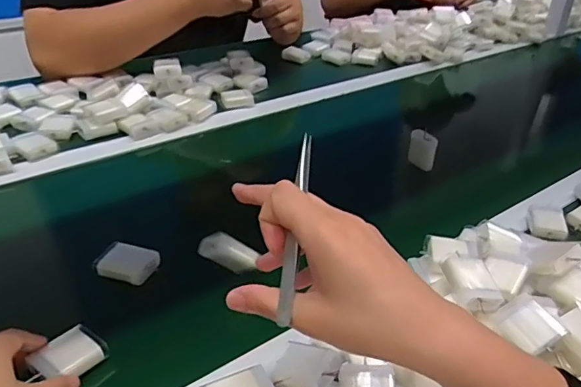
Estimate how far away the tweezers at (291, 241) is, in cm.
30.4
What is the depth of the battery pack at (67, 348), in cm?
43.2
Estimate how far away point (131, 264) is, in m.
0.52
